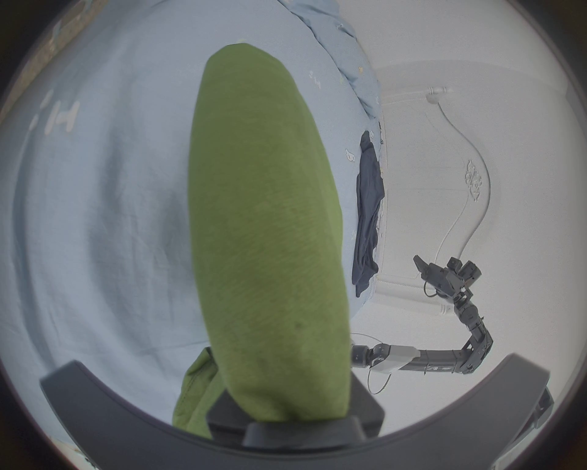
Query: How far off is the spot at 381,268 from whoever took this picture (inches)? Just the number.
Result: 32.9
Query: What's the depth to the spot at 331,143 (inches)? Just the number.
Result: 13.1
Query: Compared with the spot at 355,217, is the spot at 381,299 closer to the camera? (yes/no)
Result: No.
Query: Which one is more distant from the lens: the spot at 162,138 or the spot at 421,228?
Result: spot at 421,228
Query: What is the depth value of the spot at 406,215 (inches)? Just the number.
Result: 30.0
